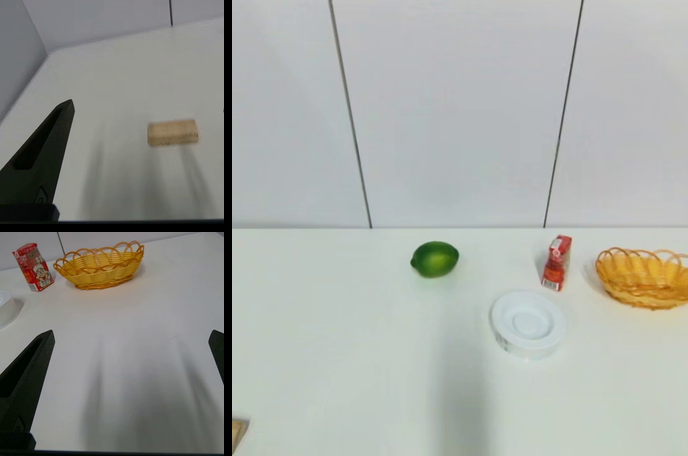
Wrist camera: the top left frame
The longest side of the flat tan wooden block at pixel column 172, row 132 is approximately 6 cm.
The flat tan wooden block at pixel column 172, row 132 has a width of 3 cm.
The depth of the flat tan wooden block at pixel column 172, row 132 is 25 cm.
